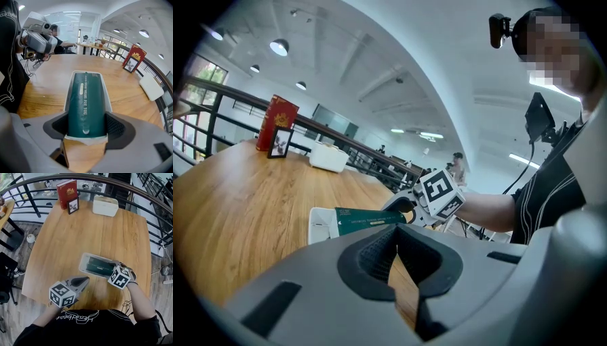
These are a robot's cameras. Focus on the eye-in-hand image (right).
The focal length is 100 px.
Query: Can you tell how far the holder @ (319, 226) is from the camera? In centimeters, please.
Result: 20.0 cm.
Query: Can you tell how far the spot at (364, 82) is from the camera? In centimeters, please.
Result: 337.5 cm.
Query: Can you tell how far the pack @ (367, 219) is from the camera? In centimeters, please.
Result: 20.0 cm.
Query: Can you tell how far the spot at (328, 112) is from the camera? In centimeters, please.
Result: 442.3 cm.
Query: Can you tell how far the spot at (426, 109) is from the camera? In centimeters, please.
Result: 347.3 cm.
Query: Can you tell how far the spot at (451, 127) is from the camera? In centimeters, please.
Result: 189.4 cm.
